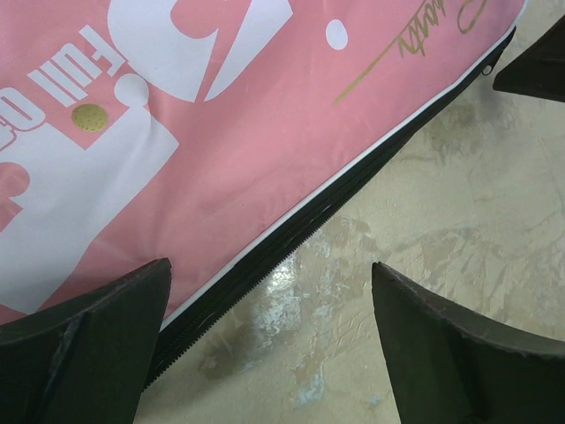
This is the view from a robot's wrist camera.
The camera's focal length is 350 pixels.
Operator: In this picture, how far from the camera is the spot at pixel column 484, row 241? Reply in plain English.
Robot: The spot at pixel column 484, row 241 lies at roughly 27.7 cm from the camera.
Operator: Does the spot at pixel column 279, row 308 sit beyond the 10 cm mark from the camera?
Robot: Yes
Operator: please estimate depth for the spot at pixel column 176, row 338
Reply in plain English.
Robot: In camera coordinates, the spot at pixel column 176, row 338 has a depth of 14.9 cm.
Operator: What distance is there between the spot at pixel column 176, row 338 and the spot at pixel column 279, row 308? Reply in plain English.
Robot: Straight-line distance, the spot at pixel column 176, row 338 to the spot at pixel column 279, row 308: 5.5 cm.
Operator: Which has the lower depth value, the spot at pixel column 170, row 227 or the spot at pixel column 350, row 162? Reply in plain English.
Robot: Out of the spot at pixel column 170, row 227 and the spot at pixel column 350, row 162, closest to the camera is the spot at pixel column 170, row 227.
